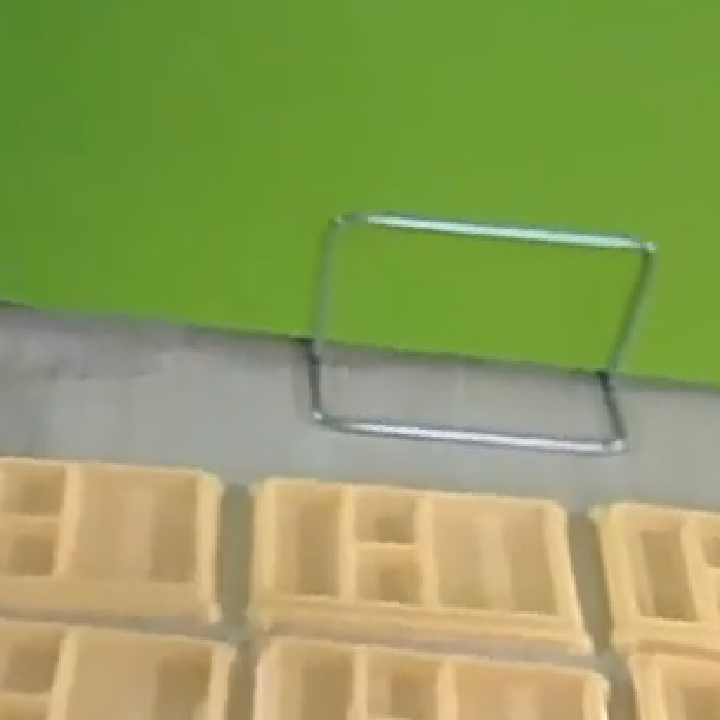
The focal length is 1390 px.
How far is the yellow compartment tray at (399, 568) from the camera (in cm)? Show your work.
Endpoints: (251, 553), (574, 579)
Real span: about 13.8 cm
Span in pixels = sqrt((574 - 251)^2 + (579 - 553)^2) = 324 px
Distance = focal length * real span / span in pixels = 1390 * 13.8 / 324 = 59.2 cm
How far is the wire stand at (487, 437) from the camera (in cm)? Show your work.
Endpoints: (310, 316), (631, 344)
Real span: about 15.3 cm
Span in pixels = sqrt((631 - 310)^2 + (344 - 316)^2) = 322 px
Distance = focal length * real span / span in pixels = 1390 * 15.3 / 322 = 66.0 cm
